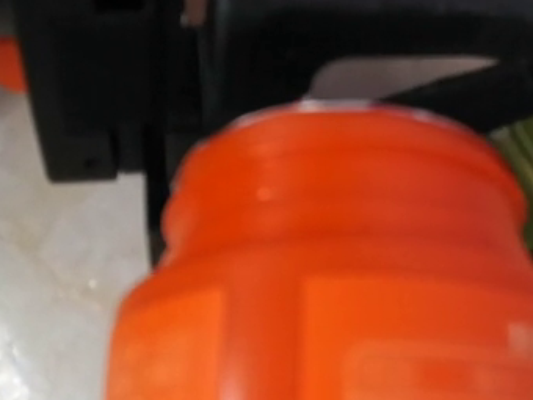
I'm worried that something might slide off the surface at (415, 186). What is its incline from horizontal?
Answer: Approximately 34°
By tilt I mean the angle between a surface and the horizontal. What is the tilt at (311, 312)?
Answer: Approximately 6°
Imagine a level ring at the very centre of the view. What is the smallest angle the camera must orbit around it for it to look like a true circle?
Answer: Approximately 26°
